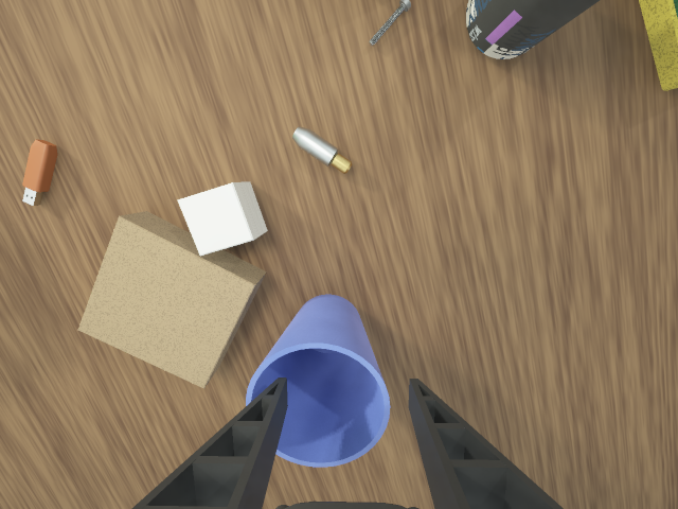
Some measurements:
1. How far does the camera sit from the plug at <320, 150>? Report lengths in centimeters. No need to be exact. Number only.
22
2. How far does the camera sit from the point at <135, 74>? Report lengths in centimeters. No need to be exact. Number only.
22
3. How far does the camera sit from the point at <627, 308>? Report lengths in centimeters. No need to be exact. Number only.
25
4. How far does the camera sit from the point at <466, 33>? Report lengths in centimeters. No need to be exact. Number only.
21
